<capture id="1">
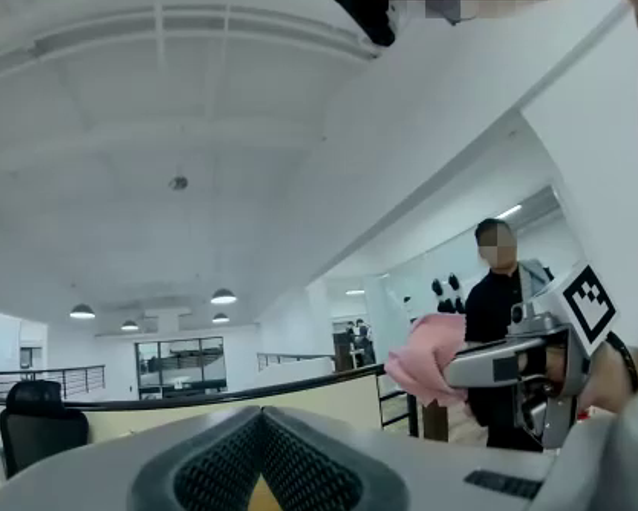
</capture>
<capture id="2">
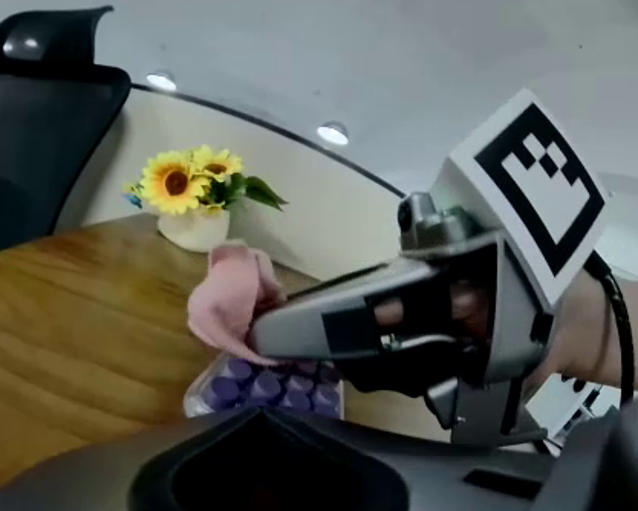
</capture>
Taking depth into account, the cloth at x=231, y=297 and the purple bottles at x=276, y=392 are 0.07 metres apart.
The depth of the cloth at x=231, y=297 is 0.11 metres.
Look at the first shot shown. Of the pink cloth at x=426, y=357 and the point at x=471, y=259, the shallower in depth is the pink cloth at x=426, y=357.
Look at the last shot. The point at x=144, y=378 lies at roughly 0.10 metres from the camera.
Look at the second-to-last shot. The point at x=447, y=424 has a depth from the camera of 1.60 metres.
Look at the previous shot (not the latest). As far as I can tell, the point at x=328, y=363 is 2.86 metres from the camera.
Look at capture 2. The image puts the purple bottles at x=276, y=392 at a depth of 0.12 metres.
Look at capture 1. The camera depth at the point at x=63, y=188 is 2.00 metres.
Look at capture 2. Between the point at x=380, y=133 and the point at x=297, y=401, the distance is 4.80 metres.
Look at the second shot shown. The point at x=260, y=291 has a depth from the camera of 0.11 metres.
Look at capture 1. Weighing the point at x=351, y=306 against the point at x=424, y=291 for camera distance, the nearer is the point at x=424, y=291.
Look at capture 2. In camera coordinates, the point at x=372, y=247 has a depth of 0.58 metres.
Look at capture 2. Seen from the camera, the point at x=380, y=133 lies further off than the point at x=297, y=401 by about 4.05 metres.
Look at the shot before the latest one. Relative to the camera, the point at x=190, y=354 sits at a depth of 5.05 metres.
